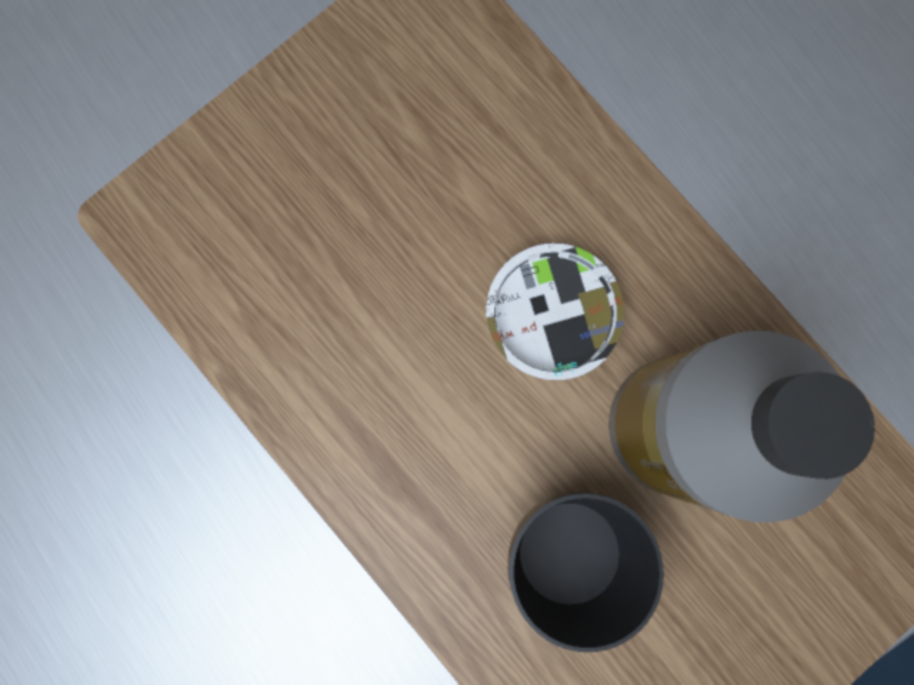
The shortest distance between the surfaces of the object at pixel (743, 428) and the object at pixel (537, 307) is 1.4 centimetres.
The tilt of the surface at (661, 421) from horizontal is 88 deg.
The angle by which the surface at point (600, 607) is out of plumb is 15 deg.
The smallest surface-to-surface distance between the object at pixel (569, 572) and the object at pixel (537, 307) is 5.1 centimetres.
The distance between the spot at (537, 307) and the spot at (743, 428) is 14.3 centimetres.
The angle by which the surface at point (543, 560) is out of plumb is 90 deg.
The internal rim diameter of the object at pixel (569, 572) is 5.7 centimetres.
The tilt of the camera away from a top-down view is 6 deg.
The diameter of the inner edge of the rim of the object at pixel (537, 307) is 5.6 centimetres.
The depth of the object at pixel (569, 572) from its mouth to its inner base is 4.6 centimetres.
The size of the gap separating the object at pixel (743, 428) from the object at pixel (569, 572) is 1.5 centimetres.
